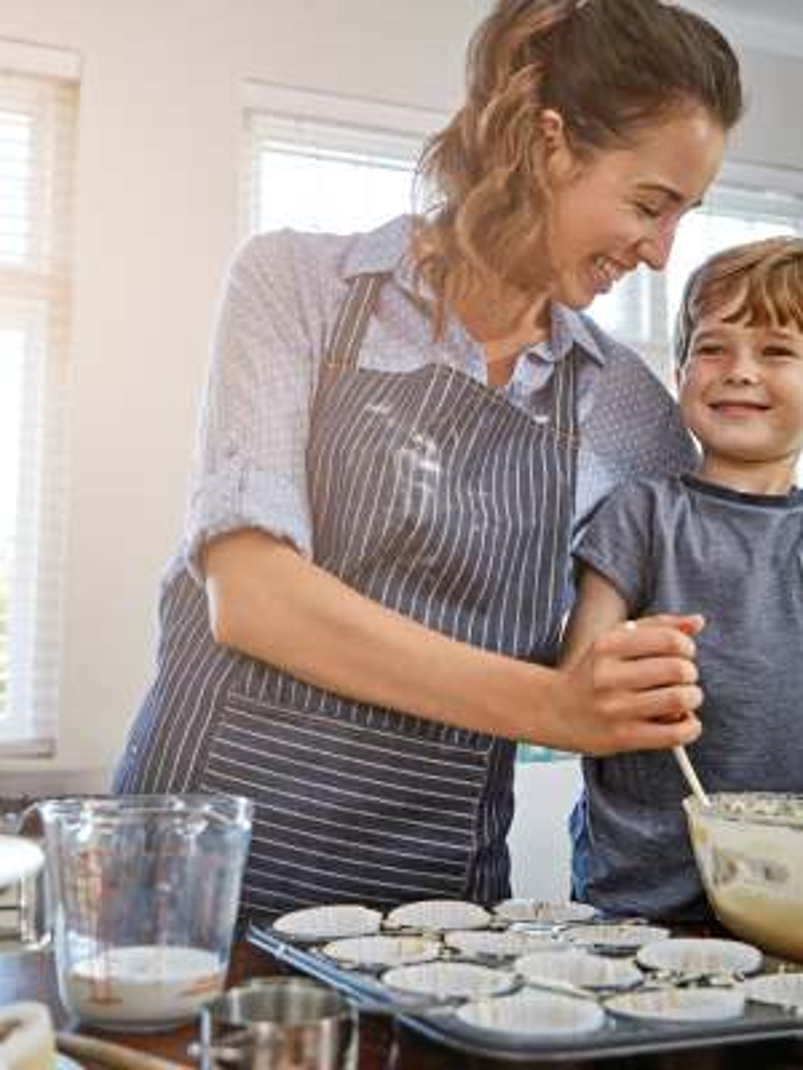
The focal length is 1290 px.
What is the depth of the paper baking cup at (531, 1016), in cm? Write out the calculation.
Edge pixels: (455, 1012), (606, 1012)
Real size ~ 8.4 cm
Size in the image = 606 - 455 = 151 px
Depth = focal length * real size / size in the image = 1290 * 8.4 / 151 = 71.8 cm
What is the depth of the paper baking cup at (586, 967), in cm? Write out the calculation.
Edge pixels: (513, 962), (643, 979)
Real size ~ 8.3 cm
Size in the image = sqrt((643 - 513)**2 + (979 - 962)**2) = 131 px
Depth = focal length * real size / size in the image = 1290 * 8.3 / 131 = 81.7 cm
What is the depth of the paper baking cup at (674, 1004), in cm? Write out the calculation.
Edge pixels: (603, 1004), (745, 1003)
Real size ~ 8.2 cm
Size in the image = sqrt((745 - 603)**2 + (1004 - 1003)**2) = 142 px
Depth = focal length * real size / size in the image = 1290 * 8.2 / 142 = 74.5 cm
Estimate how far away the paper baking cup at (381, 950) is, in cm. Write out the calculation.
Edge pixels: (326, 956), (441, 946)
Real size ~ 7.8 cm
Size in the image = sqrt((441 - 326)**2 + (956 - 946)**2) = 115 px
Depth = focal length * real size / size in the image = 1290 * 7.8 / 115 = 87.5 cm
